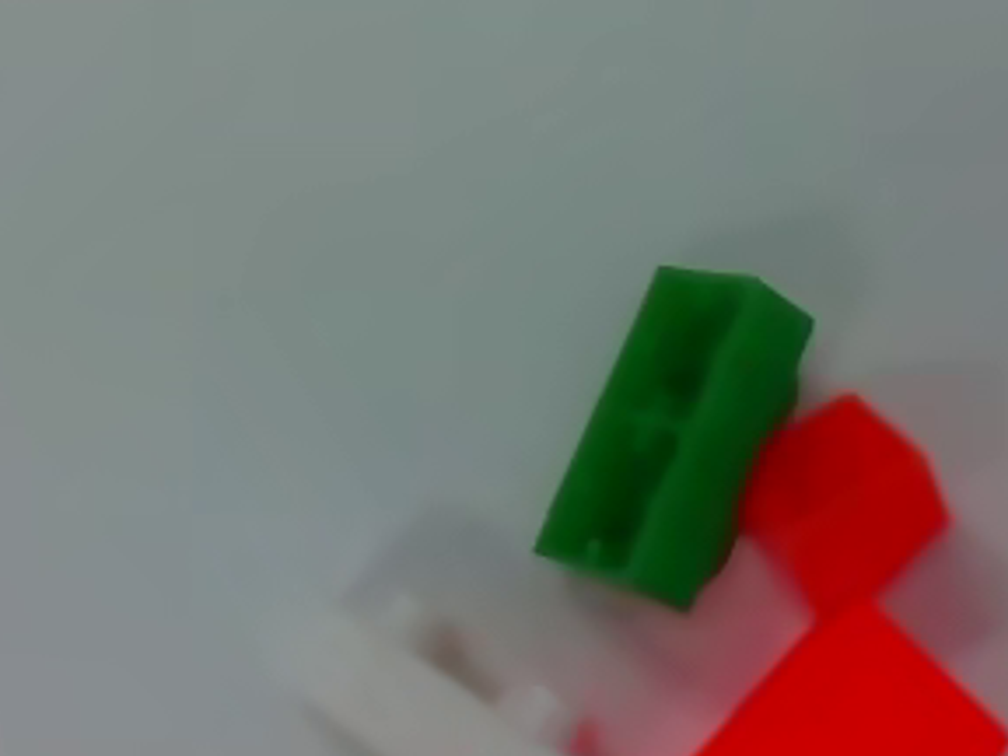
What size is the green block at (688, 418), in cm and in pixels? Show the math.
Real size: about 3.2 cm
Opposite edges: (614, 583), (752, 277)
Size in pixels = sqrt((752 - 614)^2 + (583 - 277)^2) = 336 px
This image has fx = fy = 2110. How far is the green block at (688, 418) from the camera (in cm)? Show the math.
Depth = focal length * real size / size in pixels = 2110 * 3.2 / 336 = 20.1 cm
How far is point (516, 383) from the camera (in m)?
0.218
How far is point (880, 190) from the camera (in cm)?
22.1
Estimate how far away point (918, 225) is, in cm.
22.1
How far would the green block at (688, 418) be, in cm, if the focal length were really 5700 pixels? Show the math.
Depth = focal length * real size / size in pixels = 5700 * 3.2 / 336 = 54.3 cm
